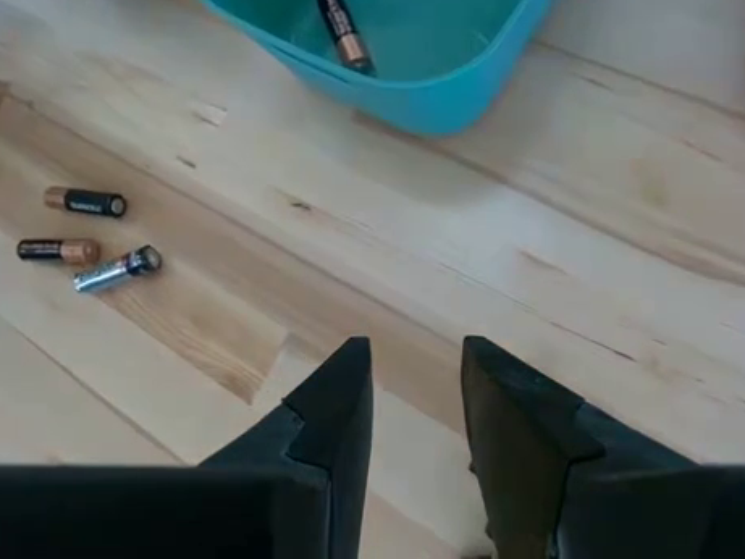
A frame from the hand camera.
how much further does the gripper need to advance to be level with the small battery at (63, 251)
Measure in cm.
~18.9 centimetres

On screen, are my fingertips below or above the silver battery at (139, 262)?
below

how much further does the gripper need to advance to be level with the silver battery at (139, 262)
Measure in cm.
~17.2 centimetres

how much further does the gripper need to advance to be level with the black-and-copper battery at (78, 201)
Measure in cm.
~20.2 centimetres

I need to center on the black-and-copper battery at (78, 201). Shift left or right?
left

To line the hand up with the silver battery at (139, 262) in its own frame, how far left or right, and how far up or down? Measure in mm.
132 millimetres to the left, 38 millimetres down

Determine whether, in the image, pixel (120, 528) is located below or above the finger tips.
below

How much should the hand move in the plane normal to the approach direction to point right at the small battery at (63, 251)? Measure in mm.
182 millimetres to the left, 38 millimetres down

